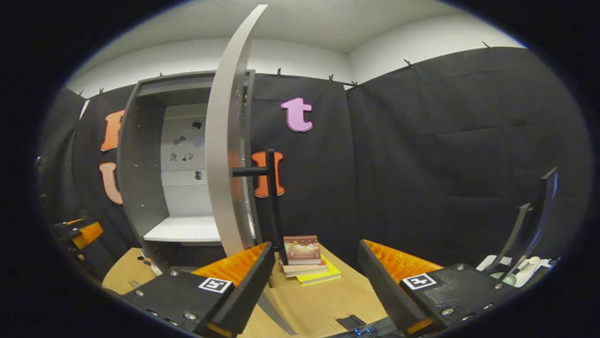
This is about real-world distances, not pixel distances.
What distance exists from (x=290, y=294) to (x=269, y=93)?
106.8 cm

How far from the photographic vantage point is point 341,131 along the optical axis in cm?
107.1

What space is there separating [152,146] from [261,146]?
52.8cm

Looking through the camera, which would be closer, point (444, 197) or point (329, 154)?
point (444, 197)

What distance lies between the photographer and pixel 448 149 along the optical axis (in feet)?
2.051

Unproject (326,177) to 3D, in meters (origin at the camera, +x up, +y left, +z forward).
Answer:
(-0.051, -0.147, 1.020)

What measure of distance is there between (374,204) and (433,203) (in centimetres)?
35.2

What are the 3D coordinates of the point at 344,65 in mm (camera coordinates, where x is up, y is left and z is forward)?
(1452, -530, 1933)

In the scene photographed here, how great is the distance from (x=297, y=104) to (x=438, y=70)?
0.799 m

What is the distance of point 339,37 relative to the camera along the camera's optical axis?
1.604 metres

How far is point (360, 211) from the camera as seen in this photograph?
105.8 centimetres

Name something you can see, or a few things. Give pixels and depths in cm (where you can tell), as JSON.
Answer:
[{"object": "cabinet door", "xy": [229, 150]}, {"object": "books", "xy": [301, 250], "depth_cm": 71.0}]

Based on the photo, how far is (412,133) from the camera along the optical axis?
30.82 inches

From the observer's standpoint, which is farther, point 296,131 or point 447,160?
point 296,131

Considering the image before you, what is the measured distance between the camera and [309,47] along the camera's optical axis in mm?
1720

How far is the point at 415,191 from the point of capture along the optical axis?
76.9cm

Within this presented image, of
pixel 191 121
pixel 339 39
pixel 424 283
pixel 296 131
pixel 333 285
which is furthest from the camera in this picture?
pixel 339 39

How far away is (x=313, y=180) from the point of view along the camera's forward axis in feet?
3.271
